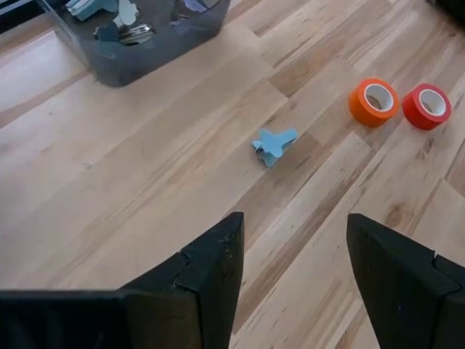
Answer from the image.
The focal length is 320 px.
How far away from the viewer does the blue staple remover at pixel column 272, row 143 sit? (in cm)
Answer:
35.6 centimeters
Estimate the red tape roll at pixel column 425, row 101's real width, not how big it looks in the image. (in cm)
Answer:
6.2 centimeters
